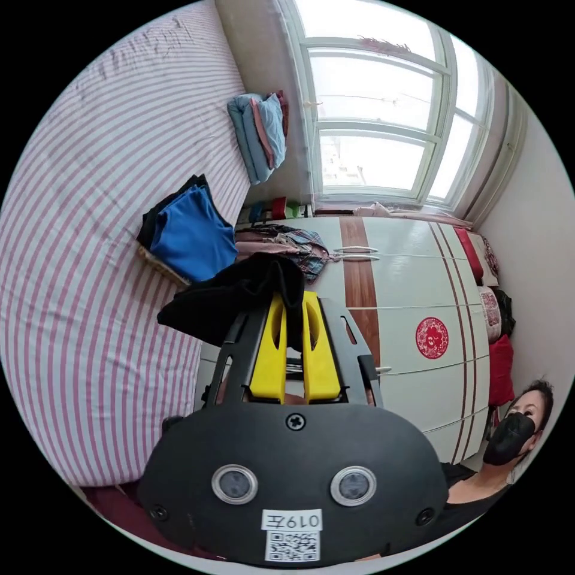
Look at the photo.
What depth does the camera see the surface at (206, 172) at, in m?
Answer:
0.593 m
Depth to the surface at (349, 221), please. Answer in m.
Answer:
1.623 m
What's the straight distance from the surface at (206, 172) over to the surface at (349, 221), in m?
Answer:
1.451 m
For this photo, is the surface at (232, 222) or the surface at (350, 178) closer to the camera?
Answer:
the surface at (232, 222)
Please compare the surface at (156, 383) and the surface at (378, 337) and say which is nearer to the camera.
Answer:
the surface at (156, 383)
